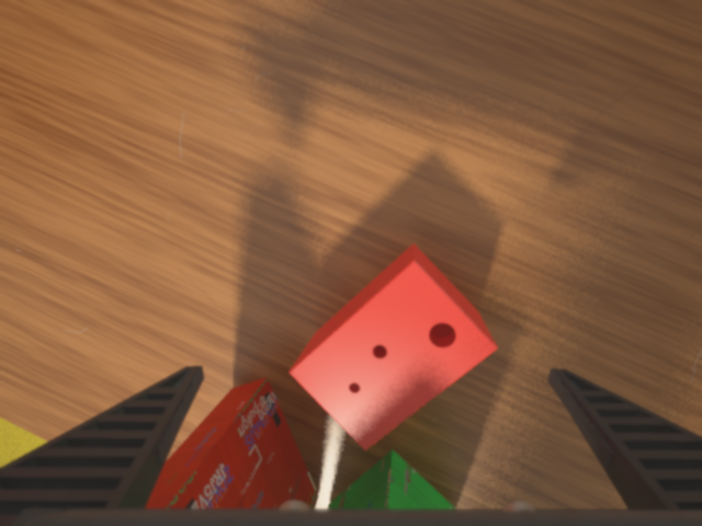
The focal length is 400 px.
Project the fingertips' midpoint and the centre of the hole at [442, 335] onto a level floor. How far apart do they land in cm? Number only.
2.0
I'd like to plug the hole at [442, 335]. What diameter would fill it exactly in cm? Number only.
0.9
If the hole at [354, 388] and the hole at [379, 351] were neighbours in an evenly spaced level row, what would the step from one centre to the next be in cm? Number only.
1.7
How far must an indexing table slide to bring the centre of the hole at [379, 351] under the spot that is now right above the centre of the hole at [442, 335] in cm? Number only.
2.2
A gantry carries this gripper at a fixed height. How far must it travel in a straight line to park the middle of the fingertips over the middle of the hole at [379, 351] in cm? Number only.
0.4
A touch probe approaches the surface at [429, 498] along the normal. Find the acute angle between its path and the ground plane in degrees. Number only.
0
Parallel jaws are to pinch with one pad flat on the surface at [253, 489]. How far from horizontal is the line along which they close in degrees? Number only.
0
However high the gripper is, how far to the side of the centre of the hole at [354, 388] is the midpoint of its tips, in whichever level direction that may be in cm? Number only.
2.1
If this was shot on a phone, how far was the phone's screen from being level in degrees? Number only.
14
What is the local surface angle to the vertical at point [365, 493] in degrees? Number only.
0
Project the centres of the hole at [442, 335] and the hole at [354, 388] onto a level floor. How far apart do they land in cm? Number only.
3.7
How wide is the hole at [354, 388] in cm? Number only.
0.4
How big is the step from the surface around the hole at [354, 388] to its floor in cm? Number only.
0.3
